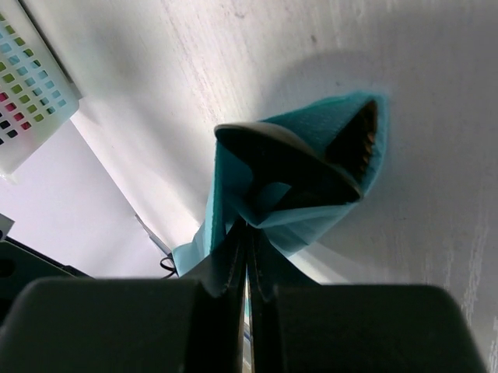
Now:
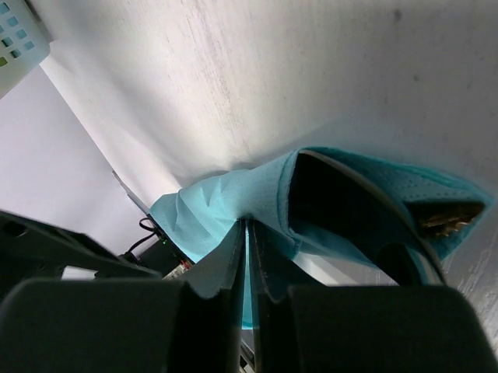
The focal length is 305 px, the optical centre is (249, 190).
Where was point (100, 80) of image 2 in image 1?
[120, 126]
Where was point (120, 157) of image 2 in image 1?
[141, 198]
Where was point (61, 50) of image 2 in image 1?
[89, 105]
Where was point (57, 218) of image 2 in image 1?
[83, 262]
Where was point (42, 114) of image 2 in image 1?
[72, 165]
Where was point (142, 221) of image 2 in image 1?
[162, 261]
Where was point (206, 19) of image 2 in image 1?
[195, 61]
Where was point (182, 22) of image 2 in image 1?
[178, 67]
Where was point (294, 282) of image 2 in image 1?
on the gripper
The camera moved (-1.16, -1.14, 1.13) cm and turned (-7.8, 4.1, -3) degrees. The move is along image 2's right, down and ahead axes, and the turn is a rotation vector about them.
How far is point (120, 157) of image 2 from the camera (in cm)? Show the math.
Match in image 1: (141, 198)
Lens distortion: small
With the camera's turn undone = (141, 198) rotated by (7.8, -4.1, 3) degrees = (116, 149)
Shift in y = 149 - 157 = -8 px, too small to triangulate
Depth by eye ~ 46.6 cm
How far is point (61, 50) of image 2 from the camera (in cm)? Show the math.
Match in image 1: (89, 105)
Lens distortion: small
With the camera's turn undone = (89, 105) rotated by (7.8, -4.1, 3) degrees = (57, 43)
Shift in y = 43 - 50 = -7 px, too small to triangulate
Depth by eye ~ 29.1 cm
